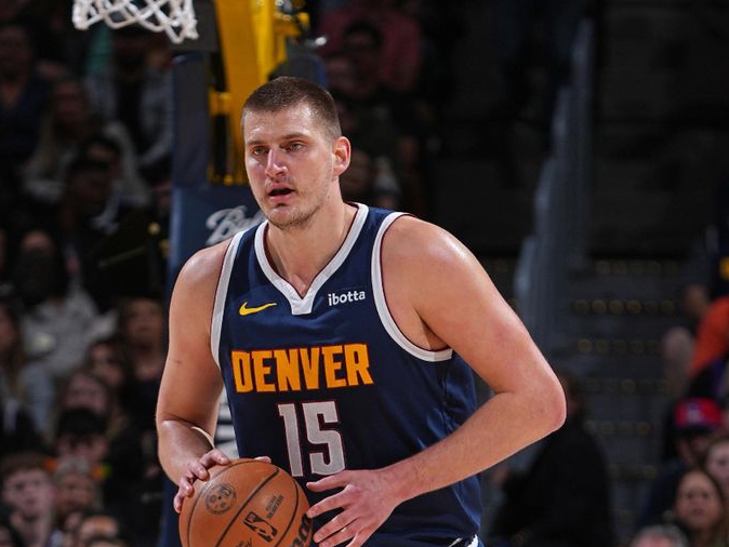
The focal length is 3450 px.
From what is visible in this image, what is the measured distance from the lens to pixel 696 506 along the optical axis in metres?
16.8

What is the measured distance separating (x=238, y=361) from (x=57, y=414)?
1047 centimetres

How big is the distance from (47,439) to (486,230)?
17.9 ft

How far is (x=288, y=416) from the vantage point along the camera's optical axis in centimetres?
895

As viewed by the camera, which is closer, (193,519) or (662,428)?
(193,519)

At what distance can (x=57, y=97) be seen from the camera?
2297cm

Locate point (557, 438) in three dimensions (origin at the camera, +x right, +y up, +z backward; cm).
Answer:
(103, -88, -1843)

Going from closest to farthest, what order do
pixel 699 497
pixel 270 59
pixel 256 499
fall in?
pixel 256 499 < pixel 270 59 < pixel 699 497

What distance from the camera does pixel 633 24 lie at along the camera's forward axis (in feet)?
82.4

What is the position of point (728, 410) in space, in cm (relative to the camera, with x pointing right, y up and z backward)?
(190, -71, -1801)

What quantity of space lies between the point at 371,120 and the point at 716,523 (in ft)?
14.5

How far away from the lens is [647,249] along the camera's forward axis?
922 inches

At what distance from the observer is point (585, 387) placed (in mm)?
21836

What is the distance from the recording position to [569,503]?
17.8 m

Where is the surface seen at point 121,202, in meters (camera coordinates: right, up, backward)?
(-1.55, 0.45, -22.05)

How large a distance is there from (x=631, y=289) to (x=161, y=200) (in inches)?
329

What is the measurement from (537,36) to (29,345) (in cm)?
573

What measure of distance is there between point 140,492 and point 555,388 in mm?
8537

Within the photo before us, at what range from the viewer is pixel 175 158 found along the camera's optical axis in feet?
44.0

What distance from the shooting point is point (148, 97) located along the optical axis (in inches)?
919

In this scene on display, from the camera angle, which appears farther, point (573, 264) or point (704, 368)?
point (573, 264)

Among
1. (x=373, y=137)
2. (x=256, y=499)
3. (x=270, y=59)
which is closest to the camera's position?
(x=256, y=499)

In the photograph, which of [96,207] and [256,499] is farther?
[96,207]
